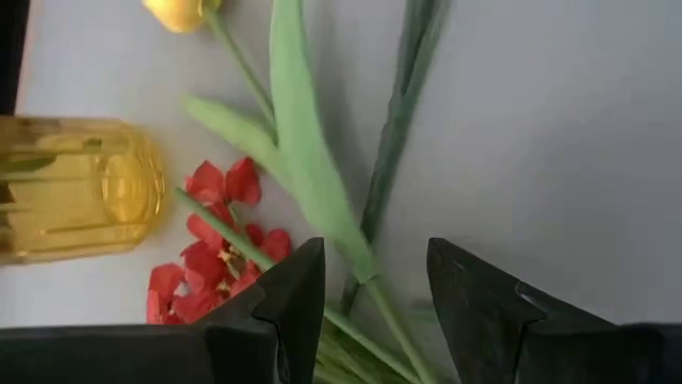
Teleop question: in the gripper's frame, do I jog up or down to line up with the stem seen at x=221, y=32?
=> up
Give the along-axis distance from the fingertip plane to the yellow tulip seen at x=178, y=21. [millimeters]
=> about 56 mm
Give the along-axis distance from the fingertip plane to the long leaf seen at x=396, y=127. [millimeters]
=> about 25 mm
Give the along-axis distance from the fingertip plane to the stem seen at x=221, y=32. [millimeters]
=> about 67 mm
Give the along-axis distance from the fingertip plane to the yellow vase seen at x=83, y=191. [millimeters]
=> about 41 mm
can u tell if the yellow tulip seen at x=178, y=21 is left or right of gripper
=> left
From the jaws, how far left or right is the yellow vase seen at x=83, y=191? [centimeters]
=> 12.2 cm left
